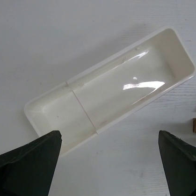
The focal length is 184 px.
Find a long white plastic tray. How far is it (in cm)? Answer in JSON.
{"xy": [35, 117], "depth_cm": 29.2}
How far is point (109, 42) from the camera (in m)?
0.353
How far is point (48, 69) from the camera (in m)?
0.338
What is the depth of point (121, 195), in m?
0.349
